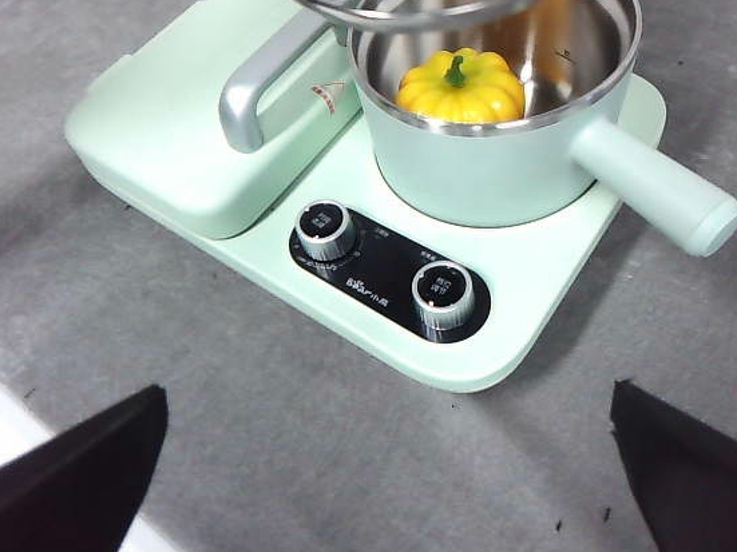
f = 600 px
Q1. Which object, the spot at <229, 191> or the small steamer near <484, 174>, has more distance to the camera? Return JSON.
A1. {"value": "spot at <229, 191>"}

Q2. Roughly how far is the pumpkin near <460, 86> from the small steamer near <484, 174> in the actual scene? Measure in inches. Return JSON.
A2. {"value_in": 2.7}

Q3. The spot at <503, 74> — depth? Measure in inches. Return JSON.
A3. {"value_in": 13.8}

